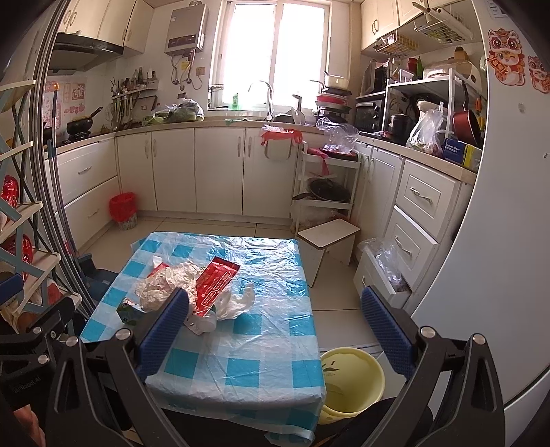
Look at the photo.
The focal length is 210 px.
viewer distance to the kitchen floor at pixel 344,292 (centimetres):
106.9
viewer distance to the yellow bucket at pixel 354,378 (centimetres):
53.1
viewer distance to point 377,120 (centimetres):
120.8
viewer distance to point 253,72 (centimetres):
156.4
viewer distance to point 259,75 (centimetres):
157.9
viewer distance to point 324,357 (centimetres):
50.5
